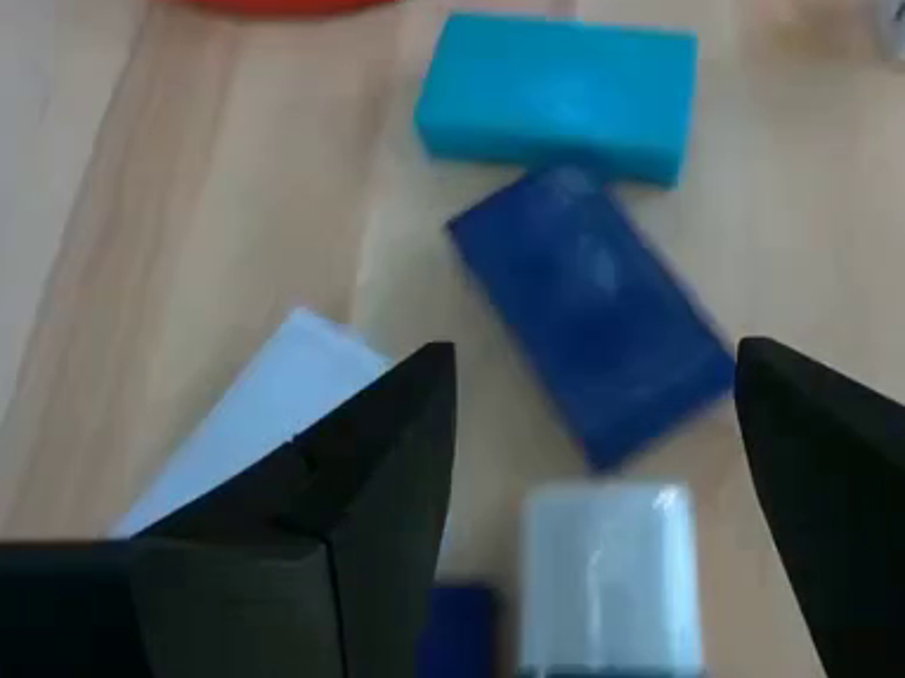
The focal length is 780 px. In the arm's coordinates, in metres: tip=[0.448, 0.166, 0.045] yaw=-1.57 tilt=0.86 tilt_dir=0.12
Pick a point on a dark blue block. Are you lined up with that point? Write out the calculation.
Dark blue block: at (627, 353)
Spot straight below the gripper: (630, 448)
Gap right in the image ~ 0.001 m
Gap up in the image ~ 0.018 m
Image right, in the arm's axes = (cos(yaw), sin(yaw)) = (cos(-1.57), sin(-1.57)) = (0.001, -1.000)
Image up, in the arm's axes = (-sin(yaw), cos(yaw)) = (1.000, 0.001)
Move = gap right * image right + gap up * image up = 0.001 * (0.001, -1.000) + 0.018 * (1.000, 0.001) = (0.018, -0.001) m
Goal = tip + move = (0.448, 0.166) + (0.018, -0.001) = (0.466, 0.165) m
Distance to move = sqrt(0.018**2 + (-0.001)**2) = 0.018 m
Lined up (within 0.02 m)? 0.018 < 0.02, so yes
